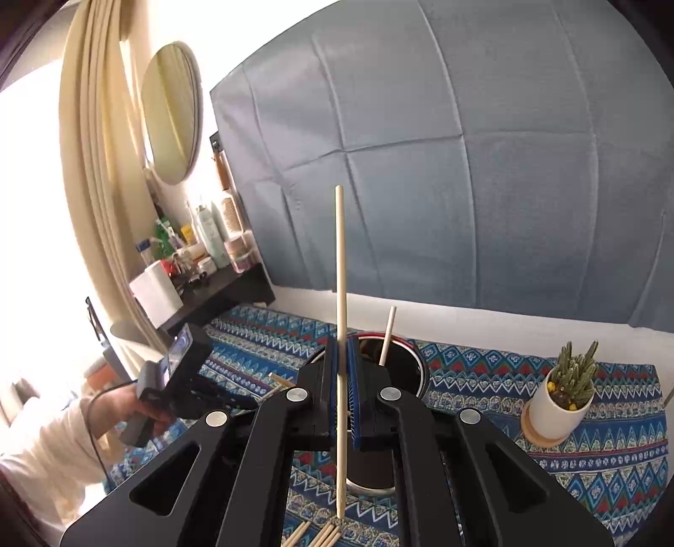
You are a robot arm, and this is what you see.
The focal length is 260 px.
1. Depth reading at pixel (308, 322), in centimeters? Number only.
54.4
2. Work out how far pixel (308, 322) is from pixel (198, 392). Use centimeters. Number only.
29.1
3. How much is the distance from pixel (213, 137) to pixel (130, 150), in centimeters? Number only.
69.6
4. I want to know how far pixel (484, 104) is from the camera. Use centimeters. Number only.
25.4
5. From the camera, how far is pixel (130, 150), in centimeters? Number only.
82.9
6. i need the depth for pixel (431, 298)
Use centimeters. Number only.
48.1
